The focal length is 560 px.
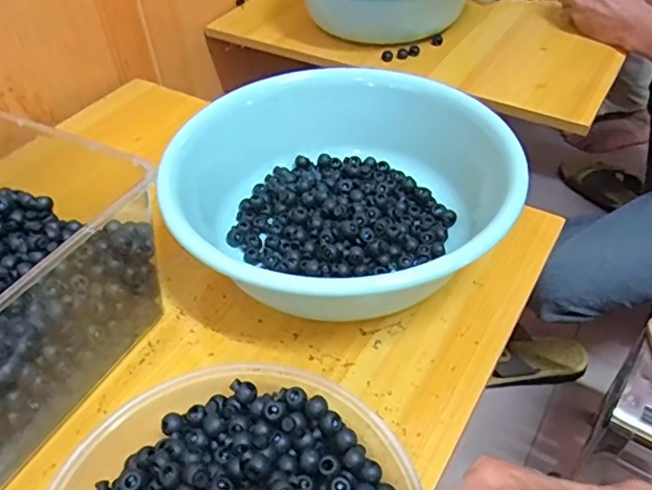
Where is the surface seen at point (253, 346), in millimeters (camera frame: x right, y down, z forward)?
(-59, 83, 458)

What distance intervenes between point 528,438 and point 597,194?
25.00 inches

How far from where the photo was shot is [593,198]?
1275 mm

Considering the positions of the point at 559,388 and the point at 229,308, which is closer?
the point at 229,308

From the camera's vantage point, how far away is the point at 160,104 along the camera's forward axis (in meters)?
0.729

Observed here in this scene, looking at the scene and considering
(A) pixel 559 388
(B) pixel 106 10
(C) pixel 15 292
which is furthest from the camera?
(A) pixel 559 388

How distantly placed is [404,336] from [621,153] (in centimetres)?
112.6

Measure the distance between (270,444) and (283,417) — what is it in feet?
0.063

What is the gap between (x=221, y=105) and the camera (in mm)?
511

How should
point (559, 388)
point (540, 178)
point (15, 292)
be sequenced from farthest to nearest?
point (540, 178) > point (559, 388) > point (15, 292)

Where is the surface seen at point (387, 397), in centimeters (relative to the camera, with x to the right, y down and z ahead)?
(4.6, 11.4, 42.0)

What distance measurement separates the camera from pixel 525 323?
101.1 centimetres

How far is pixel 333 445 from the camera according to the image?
368 millimetres

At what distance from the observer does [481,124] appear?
51.1cm

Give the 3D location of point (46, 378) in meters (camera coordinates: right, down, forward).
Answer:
(-0.187, 0.089, 0.375)

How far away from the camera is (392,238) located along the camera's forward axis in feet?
1.687

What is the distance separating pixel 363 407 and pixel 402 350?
8.9 centimetres

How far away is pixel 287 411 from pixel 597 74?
2.345ft

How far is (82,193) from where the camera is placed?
2.252ft

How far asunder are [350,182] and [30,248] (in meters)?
0.294

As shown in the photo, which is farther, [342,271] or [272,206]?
[272,206]

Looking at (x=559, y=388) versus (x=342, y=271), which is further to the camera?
(x=559, y=388)

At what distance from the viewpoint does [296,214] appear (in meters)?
0.541
